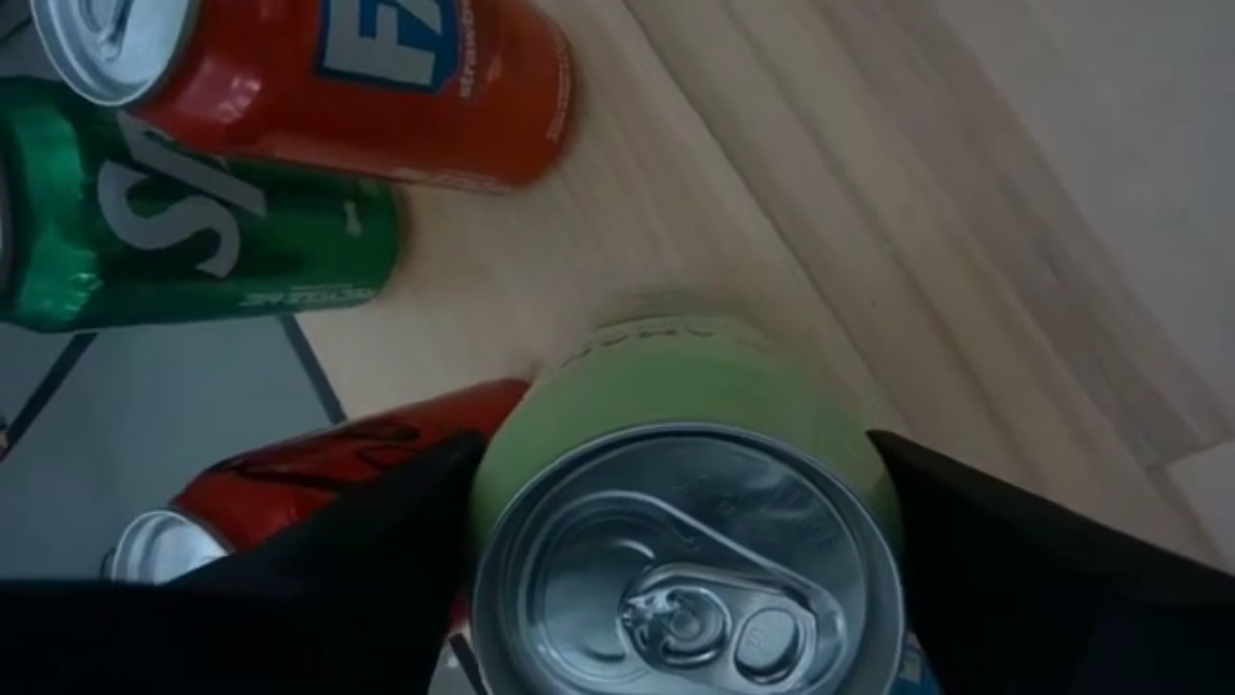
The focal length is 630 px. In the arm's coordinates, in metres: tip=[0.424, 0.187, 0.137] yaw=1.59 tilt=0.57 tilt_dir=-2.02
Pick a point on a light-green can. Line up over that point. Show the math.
Light-green can: pixel (686, 562)
Going straight down, the gripper lands at: (679, 462)
Offset right in the picture ≈ 0.013 m
Offset up in the picture ≈ -0.005 m
Picture right, in the arm's axes = (cos(yaw), sin(yaw)) = (cos(1.59), sin(1.59)) = (-0.019, 1.000)
Picture up, in the arm's axes = (-sin(yaw), cos(yaw)) = (-1.000, -0.019)
Move = offset right × picture right + offset up × picture up = 0.013 × (-0.019, 1.000) + (-0.005) × (-1.000, -0.019) = (0.005, 0.013) m
Target = tip + move = (0.424, 0.187) + (0.005, 0.013) = (0.429, 0.200) m
Distance to move = √(0.005² + 0.013²) = 0.014 m
Lined up before moving (within 0.02 m)? 0.014 < 0.02, so yes
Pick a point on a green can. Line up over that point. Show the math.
Green can: pixel (215, 253)
Going straight down, the gripper lands at: (679, 462)
Offset right in the picture ≈ -0.143 m
Offset up in the picture ≈ 0.042 m
Picture right, in the arm's axes = (cos(yaw), sin(yaw)) = (cos(1.59), sin(1.59)) = (-0.019, 1.000)
Picture up, in the arm's axes = (-sin(yaw), cos(yaw)) = (-1.000, -0.019)
Move = offset right × picture right + offset up × picture up = -0.143 × (-0.019, 1.000) + 0.042 × (-1.000, -0.019) = (-0.039, -0.144) m
Target = tip + move = (0.424, 0.187) + (-0.039, -0.144) = (0.385, 0.043) m
Distance to move = √((-0.039)² + (-0.144)²) = 0.149 m
Lined up before moving (within 0.02 m)? 0.149 ≥ 0.02, so no
